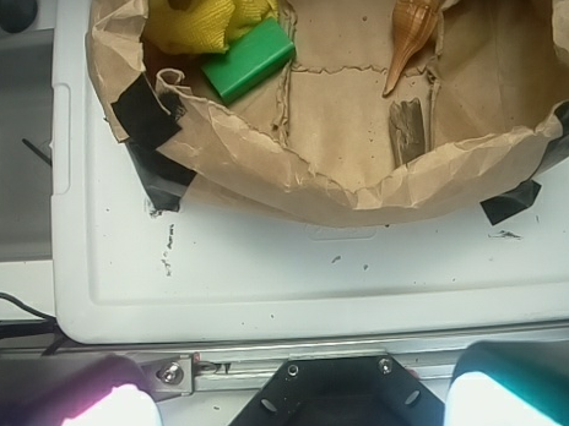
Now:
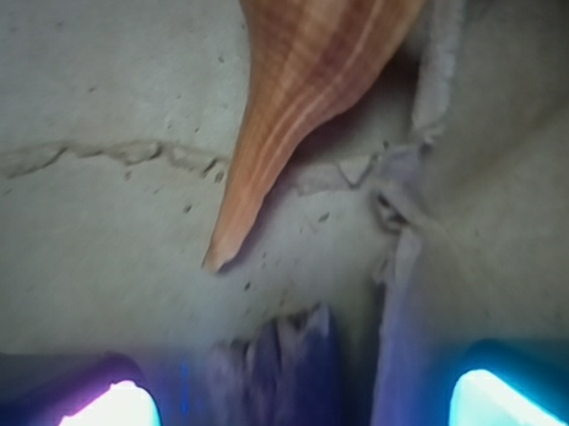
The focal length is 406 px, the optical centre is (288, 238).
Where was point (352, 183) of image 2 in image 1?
[421, 72]
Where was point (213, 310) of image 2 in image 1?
[383, 106]
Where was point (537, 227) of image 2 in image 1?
[474, 83]
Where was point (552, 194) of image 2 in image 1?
[477, 74]
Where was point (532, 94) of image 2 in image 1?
[469, 47]
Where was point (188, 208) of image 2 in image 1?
[376, 80]
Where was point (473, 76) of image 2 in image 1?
[451, 42]
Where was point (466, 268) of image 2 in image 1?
[453, 94]
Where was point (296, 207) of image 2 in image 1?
[405, 79]
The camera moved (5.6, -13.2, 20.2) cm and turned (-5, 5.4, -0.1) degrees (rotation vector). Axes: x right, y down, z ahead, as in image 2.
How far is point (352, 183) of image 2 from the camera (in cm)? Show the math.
Match in image 1: (421, 72)
Lens distortion: small
With the camera's turn undone = (421, 72) rotated by (5, -5.4, 0.1) degrees = (385, 34)
Shift in y = 34 - 183 = -149 px
Pixels from centre = 34 - 238 = -204 px
Depth = (focal length × move down - pixels from centre × move ahead) / shift = (406 × (-13.2) - (-204) × 20.2) / (-149) = (-5359.2 - (-4120.8)) / (-149) = -1238.4 / (-149) = 8.3 cm
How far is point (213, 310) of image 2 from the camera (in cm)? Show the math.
Match in image 1: (383, 106)
Lens distortion: small
With the camera's turn undone = (383, 106) rotated by (5, -5.4, 0.1) degrees = (346, 68)
Shift in y = 68 - 310 = -242 px
Pixels from centre = 68 - 238 = -170 px
Depth = (focal length × move down - pixels from centre × move ahead) / shift = (406 × (-13.2) - (-170) × 20.2) / (-242) = (-5359.2 - (-3434)) / (-242) = -1925.2 / (-242) = 8.0 cm
